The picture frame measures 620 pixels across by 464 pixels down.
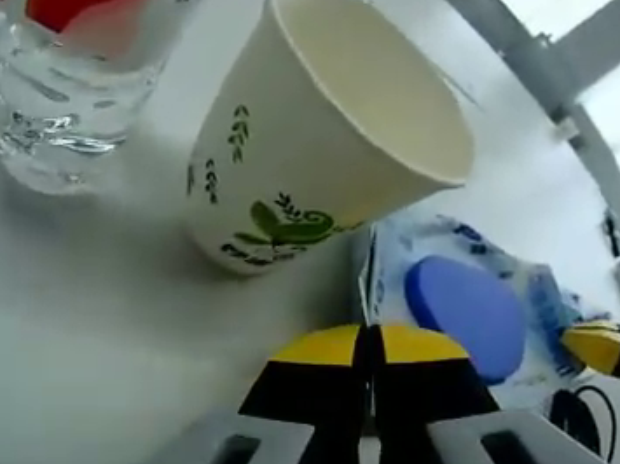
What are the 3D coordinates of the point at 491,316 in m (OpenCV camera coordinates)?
(0.103, 0.053, 0.193)

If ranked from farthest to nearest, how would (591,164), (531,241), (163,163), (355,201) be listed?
(591,164) > (531,241) > (163,163) > (355,201)

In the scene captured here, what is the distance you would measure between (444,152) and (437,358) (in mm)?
58

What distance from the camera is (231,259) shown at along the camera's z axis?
117mm

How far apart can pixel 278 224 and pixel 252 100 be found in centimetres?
3.2

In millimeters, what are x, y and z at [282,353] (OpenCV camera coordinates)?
(-8, 33, 96)

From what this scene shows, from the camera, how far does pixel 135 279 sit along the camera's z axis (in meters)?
0.106

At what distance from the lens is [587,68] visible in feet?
6.714

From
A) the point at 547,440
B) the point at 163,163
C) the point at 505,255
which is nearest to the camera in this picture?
the point at 547,440

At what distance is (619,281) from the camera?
692 mm

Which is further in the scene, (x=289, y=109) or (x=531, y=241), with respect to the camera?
(x=531, y=241)

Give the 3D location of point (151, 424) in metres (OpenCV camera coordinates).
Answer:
(-0.047, 0.057, 0.089)

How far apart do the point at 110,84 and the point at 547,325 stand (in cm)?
28.1

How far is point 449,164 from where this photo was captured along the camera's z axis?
96 millimetres

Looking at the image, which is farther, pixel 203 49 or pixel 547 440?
pixel 203 49

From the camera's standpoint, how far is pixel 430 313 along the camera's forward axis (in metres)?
0.166

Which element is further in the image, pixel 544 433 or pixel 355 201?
pixel 355 201

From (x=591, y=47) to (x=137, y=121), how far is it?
325.9cm

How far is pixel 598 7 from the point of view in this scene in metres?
1.953

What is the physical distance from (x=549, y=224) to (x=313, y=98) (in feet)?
1.600

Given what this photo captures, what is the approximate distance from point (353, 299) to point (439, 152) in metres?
0.075

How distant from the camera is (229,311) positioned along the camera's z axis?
12.2cm

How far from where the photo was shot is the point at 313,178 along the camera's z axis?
0.075m
